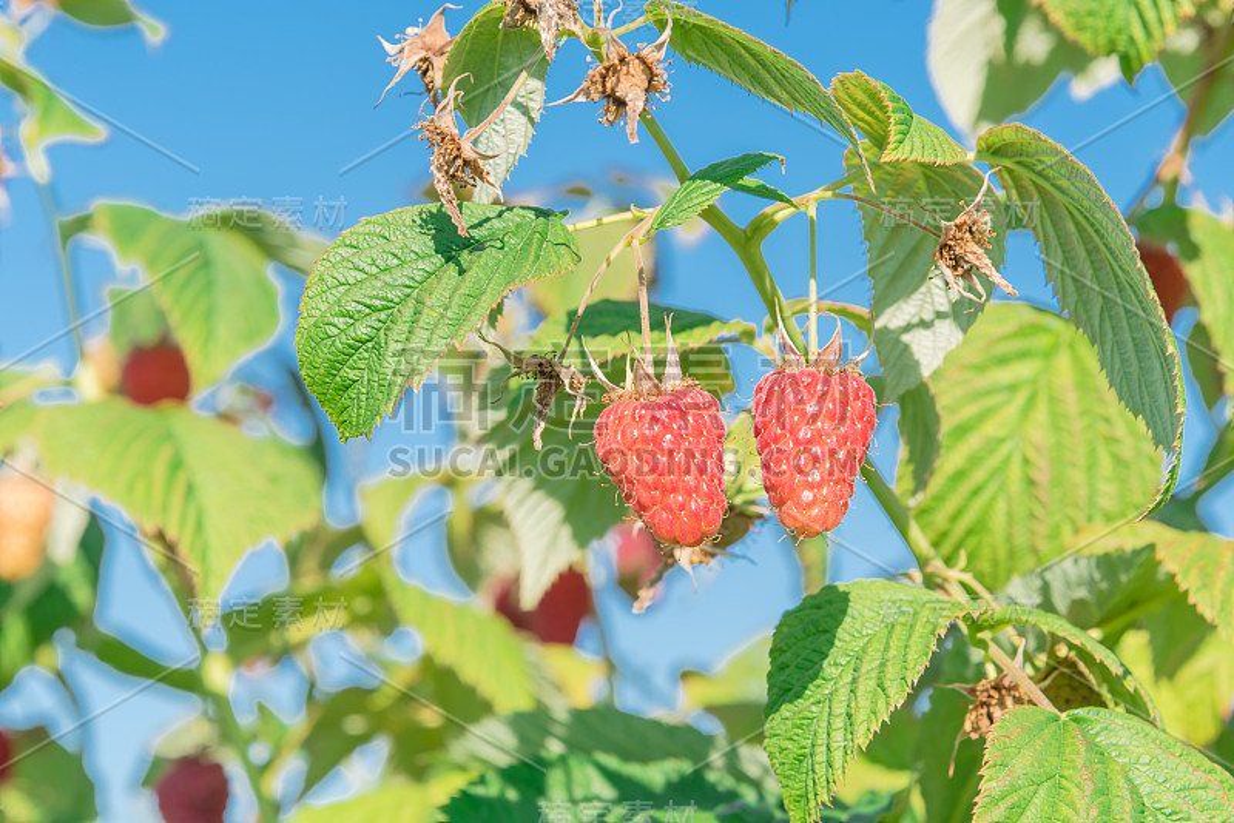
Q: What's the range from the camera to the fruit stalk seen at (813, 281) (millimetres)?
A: 208 millimetres
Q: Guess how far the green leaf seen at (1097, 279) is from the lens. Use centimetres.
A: 21.6 centimetres
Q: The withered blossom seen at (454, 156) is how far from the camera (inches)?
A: 7.9 inches
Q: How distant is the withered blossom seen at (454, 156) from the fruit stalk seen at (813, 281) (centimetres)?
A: 4.7 centimetres
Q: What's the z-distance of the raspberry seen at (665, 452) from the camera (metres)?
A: 0.201 metres
